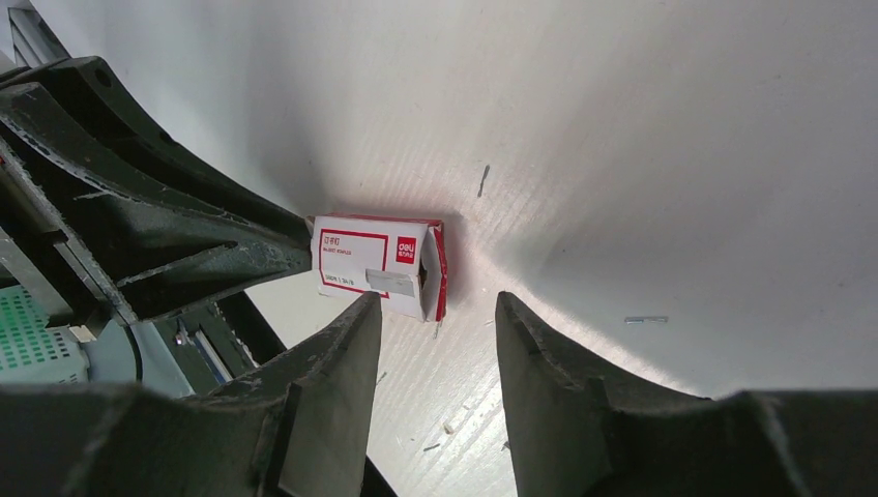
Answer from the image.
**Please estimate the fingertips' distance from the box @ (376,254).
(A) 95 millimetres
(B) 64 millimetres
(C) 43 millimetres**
C

